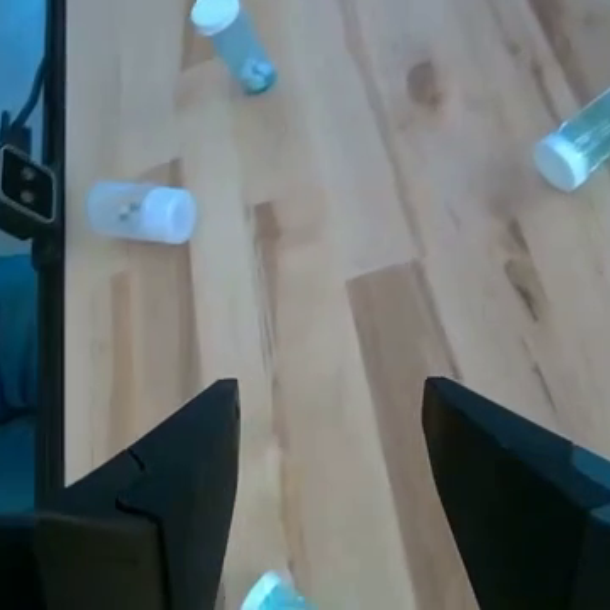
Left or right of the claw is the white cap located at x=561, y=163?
Right, judging by the image.
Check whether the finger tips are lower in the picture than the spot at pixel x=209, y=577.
No.
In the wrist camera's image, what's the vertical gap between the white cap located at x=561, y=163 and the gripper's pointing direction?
0.030 m up.
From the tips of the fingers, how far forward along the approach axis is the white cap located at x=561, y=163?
0.150 m ahead.
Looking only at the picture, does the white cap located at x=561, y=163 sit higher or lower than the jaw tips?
The white cap located at x=561, y=163 is higher in the picture.
